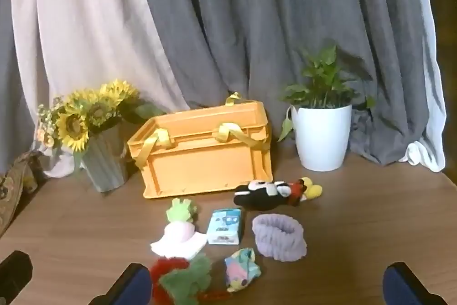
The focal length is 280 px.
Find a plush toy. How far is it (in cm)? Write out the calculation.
Location: (261, 196)
Edge pixels: (234, 197), (321, 191)
Apparent size = √((321 − 234)² + (197 − 191)²) = 87 px
Actual size ≈ 16.6 cm
Depth = focal length × actual size / apparent size = 280 × 16.6 / 87 = 53.4 cm
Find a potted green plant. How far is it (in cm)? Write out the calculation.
Location: (321, 105)
Edge pixels: (289, 102), (351, 111)
Apparent size = √((351 − 289)² + (111 − 102)²) = 63 px
Actual size ≈ 13.6 cm
Depth = focal length × actual size / apparent size = 280 × 13.6 / 63 = 60.4 cm
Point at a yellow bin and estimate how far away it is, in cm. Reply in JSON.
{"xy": [215, 149], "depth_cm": 55.5}
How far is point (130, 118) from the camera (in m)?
0.663
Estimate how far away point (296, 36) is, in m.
0.649
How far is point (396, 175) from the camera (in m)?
0.603
